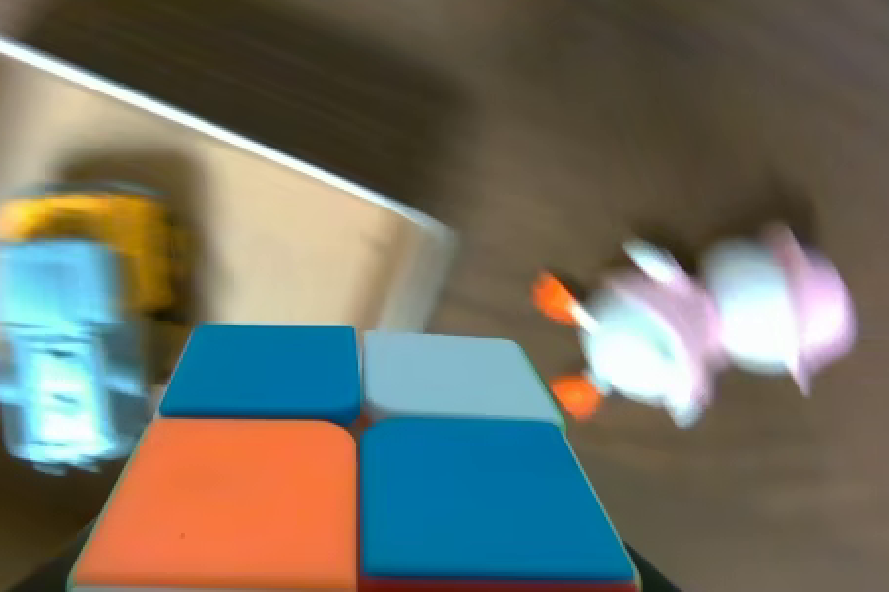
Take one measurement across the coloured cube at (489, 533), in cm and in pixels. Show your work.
True span ≈ 2.3 cm
Edges: (360, 533), (614, 533)
Apparent span = 614 − 360 = 254 px
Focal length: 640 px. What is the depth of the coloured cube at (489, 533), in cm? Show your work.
Distance from the camera = focal length × true span ÷ apparent span = 640 × 2.3 ÷ 254 = 5.8 cm
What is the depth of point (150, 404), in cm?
24.9
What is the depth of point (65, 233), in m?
0.229
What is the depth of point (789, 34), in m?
0.290
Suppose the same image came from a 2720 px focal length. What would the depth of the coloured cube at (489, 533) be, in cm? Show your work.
Distance from the camera = focal length × true span ÷ apparent span = 2720 × 2.3 ÷ 254 = 24.6 cm
